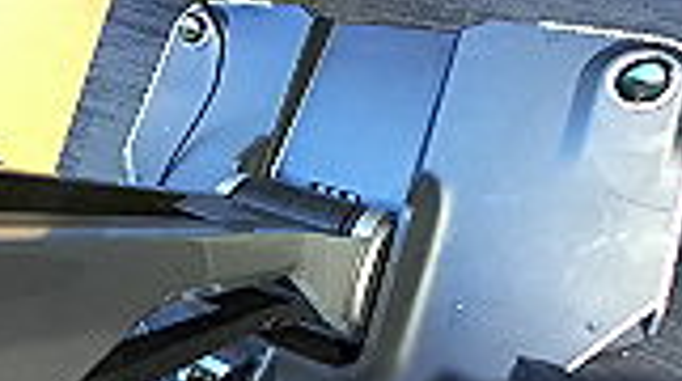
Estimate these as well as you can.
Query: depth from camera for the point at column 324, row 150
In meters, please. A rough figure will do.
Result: ~0.48 meters.
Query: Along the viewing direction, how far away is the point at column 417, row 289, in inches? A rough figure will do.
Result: ~15 inches.
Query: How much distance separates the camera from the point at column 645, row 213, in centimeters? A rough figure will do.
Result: ~35 centimeters.
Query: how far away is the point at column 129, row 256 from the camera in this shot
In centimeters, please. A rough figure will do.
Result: ~12 centimeters.
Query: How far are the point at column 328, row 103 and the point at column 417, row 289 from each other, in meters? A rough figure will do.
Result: ~0.26 meters.
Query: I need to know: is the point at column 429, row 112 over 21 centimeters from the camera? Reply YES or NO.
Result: YES.
